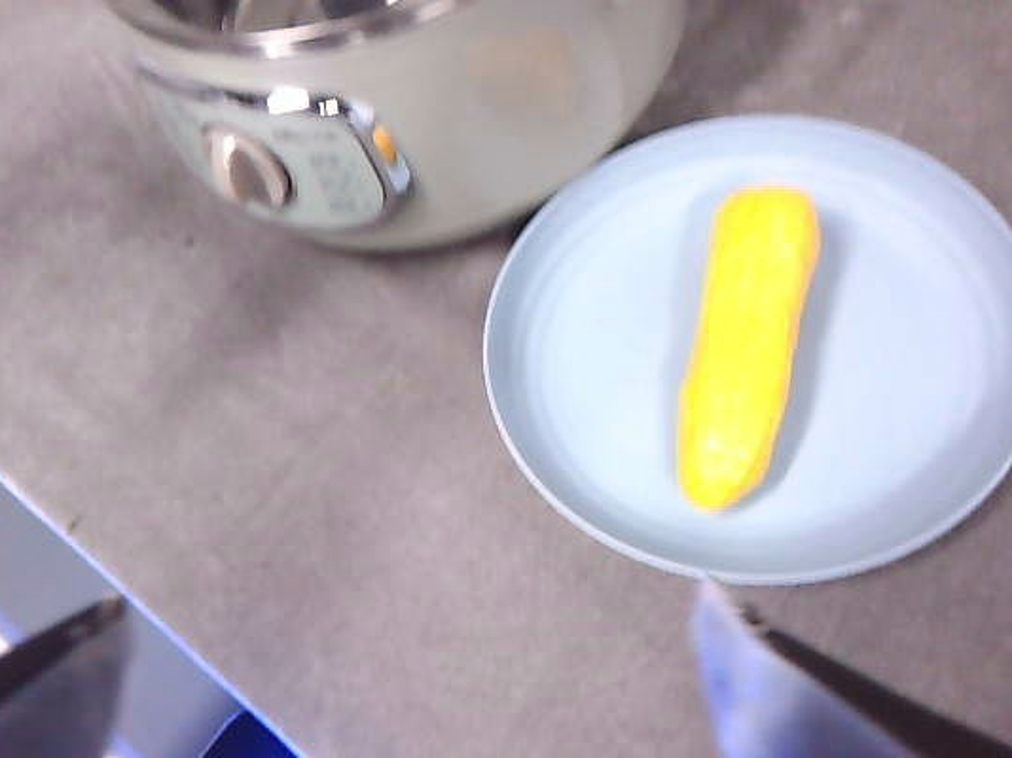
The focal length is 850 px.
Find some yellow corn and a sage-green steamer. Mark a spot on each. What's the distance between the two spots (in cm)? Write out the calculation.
Yellow corn: pixel (745, 342), depth ≈ 31.4 cm
Sage-green steamer: pixel (558, 114), depth ≈ 33.6 cm
Gap across the image ≈ 11.3 cm
Depth gap = 33.6 − 31.4 = 2.2 cm
Distance = √(gap across the image² + depth gap²) = √(11.3² + 2.2²) = 11.5 cm
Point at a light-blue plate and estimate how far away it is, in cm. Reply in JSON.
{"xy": [596, 362], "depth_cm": 36.0}
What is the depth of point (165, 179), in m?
0.472
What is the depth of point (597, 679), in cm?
31.8
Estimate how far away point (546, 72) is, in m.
0.317
